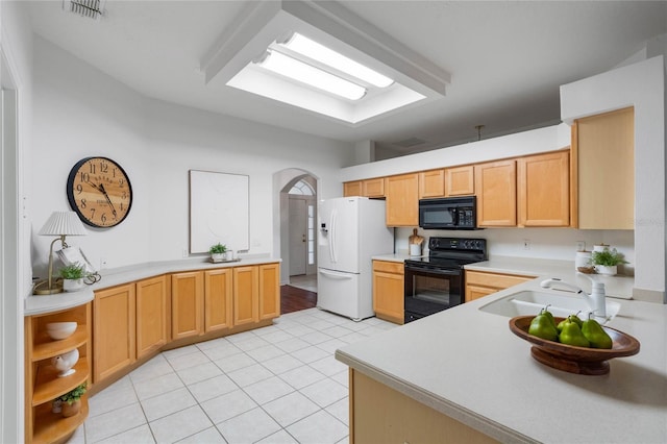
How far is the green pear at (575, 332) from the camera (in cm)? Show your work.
Opposite edges: (558, 339), (587, 339)
Actual size ≈ 8.9 cm
Apparent size = 587 - 558 = 29 px
Focal length ≈ 300 px
Depth = focal length · actual size / apparent size = 300 · 8.9 / 29 = 92.1 cm
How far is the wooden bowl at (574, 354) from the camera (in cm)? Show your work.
Opposite edges: (510, 330), (640, 349)
Actual size ≈ 39.8 cm
Apparent size = √((640 - 510)² + (349 - 330)²) = 131 px
Depth = focal length · actual size / apparent size = 300 · 39.8 / 131 = 91.1 cm
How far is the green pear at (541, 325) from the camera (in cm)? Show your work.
Opposite edges: (543, 309), (543, 339)
Actual size ≈ 9.7 cm
Apparent size = 339 - 309 = 30 px
Depth = focal length · actual size / apparent size = 300 · 9.7 / 30 = 97.0 cm
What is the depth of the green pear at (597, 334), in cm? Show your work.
Opposite edges: (587, 319), (604, 349)
Actual size ≈ 10.5 cm
Apparent size = √((604 - 587)² + (349 - 319)²) = 34 px
Depth = focal length · actual size / apparent size = 300 · 10.5 / 34 = 92.6 cm
